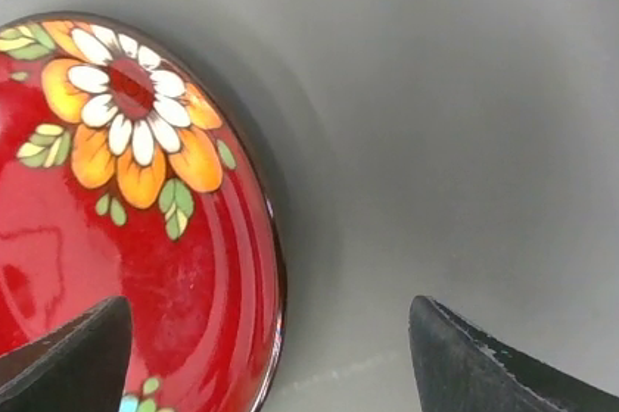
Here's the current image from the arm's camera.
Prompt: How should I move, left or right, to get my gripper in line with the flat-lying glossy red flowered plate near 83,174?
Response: left

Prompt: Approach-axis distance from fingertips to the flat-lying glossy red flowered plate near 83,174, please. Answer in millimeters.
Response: 60 mm

